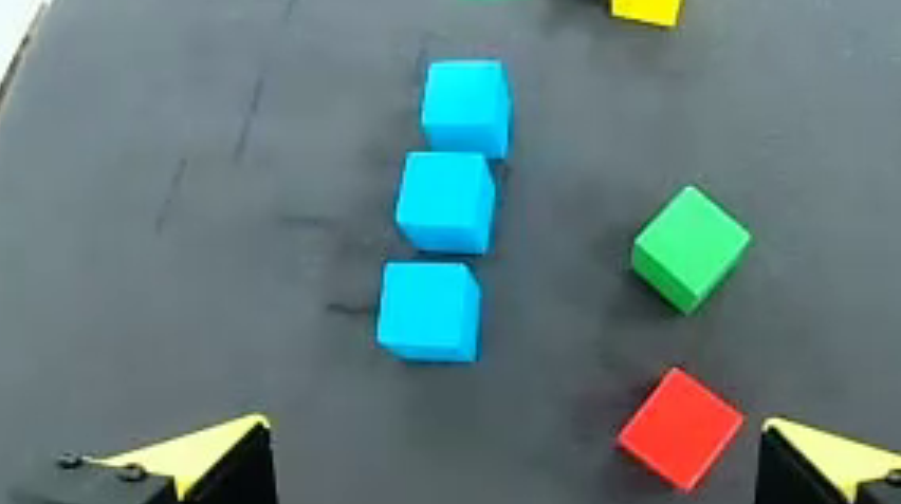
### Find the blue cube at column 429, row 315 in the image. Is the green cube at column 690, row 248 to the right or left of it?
right

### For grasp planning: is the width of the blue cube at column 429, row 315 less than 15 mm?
No

